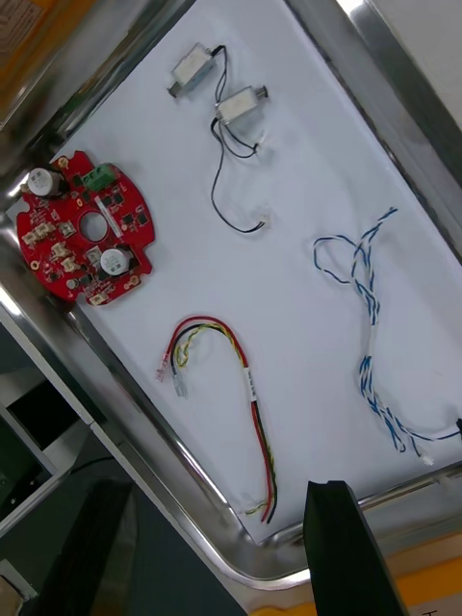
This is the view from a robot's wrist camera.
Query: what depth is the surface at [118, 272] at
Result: 9in
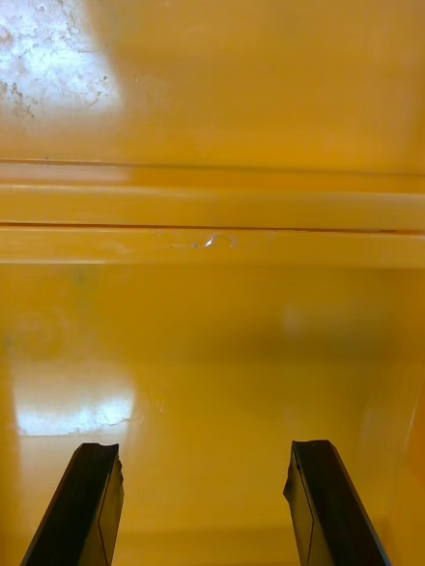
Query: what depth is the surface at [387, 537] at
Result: 12in
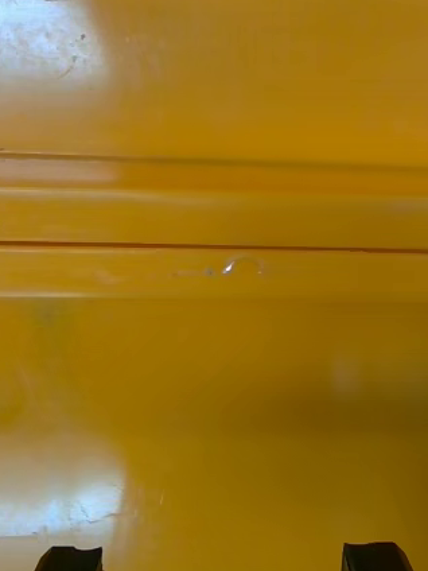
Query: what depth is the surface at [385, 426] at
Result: 9in
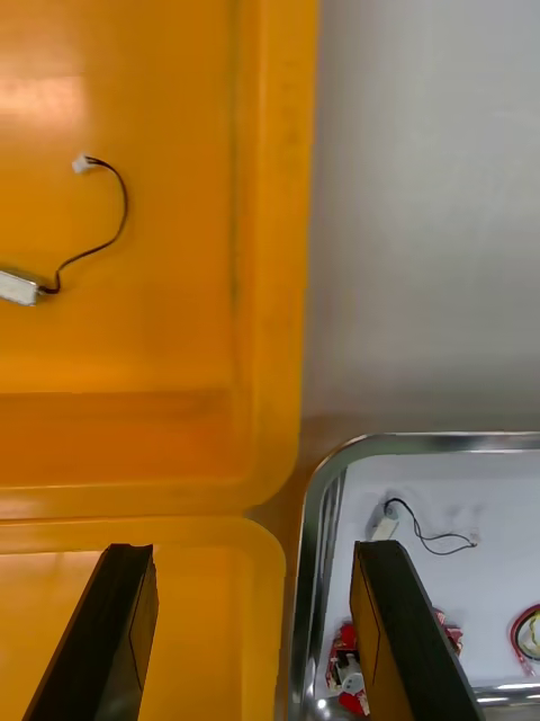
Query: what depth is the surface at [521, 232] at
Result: 8in
